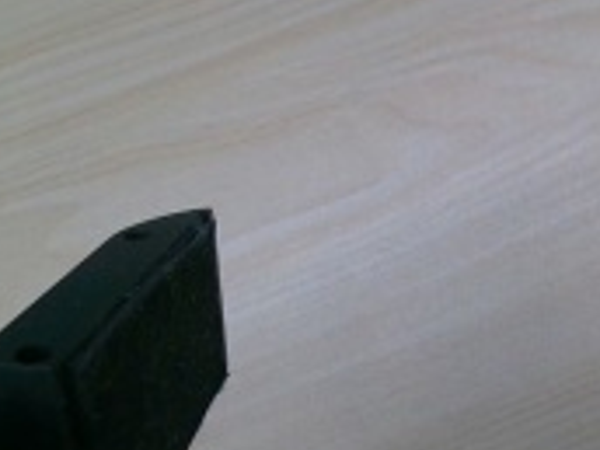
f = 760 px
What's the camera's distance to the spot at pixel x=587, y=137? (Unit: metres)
0.197 metres.

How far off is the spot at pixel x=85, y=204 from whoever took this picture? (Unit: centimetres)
That's 23.7 centimetres.

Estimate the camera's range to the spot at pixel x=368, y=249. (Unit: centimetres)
It's roughly 20.4 centimetres from the lens.

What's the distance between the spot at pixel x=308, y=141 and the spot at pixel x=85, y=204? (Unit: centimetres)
I'd say 6.8 centimetres.

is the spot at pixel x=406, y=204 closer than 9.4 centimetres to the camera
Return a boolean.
False

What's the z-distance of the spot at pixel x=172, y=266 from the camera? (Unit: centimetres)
It's 9.5 centimetres away.

